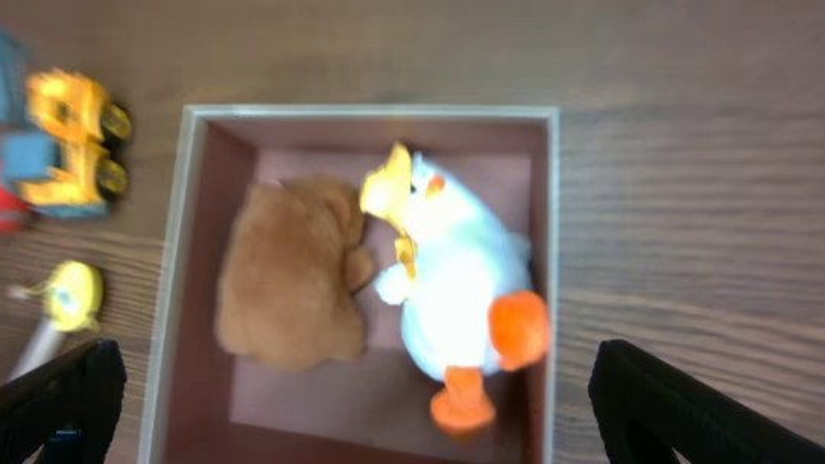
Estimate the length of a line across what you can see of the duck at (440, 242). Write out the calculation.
Real size ≈ 13.8 cm
Opposite edges: (395, 143), (499, 370)
Apparent size = √((499 − 395)² + (370 − 143)²) = 250 px
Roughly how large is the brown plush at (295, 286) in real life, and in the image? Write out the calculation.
Real size ≈ 10.9 cm
Opposite edges: (284, 367), (310, 177)
Apparent size = √((310 − 284)² + (367 − 177)²) = 192 px
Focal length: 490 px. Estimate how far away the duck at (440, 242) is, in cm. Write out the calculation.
Depth = focal length × real size ÷ apparent size = 490 × 13.8 ÷ 250 = 27.0 cm
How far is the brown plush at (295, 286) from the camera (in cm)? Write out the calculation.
Depth = focal length × real size ÷ apparent size = 490 × 10.9 ÷ 192 = 27.8 cm
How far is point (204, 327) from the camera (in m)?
0.30
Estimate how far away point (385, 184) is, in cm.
29.1
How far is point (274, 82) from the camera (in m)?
0.37
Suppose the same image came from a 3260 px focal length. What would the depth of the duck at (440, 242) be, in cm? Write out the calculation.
Depth = focal length × real size ÷ apparent size = 3260 × 13.8 ÷ 250 = 180.0 cm
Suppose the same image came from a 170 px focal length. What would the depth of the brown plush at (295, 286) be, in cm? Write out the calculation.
Depth = focal length × real size ÷ apparent size = 170 × 10.9 ÷ 192 = 9.7 cm
